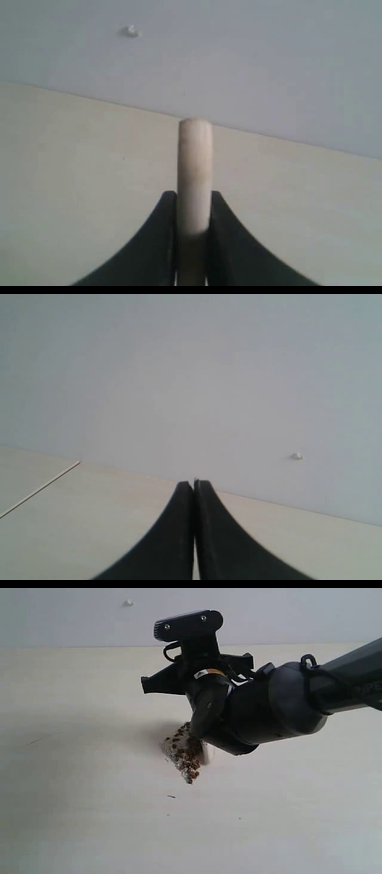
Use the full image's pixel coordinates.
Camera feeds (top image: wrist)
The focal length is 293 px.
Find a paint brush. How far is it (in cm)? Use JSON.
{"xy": [194, 161], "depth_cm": 8.7}
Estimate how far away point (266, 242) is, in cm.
30.4
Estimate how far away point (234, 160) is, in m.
0.40
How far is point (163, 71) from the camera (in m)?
0.43
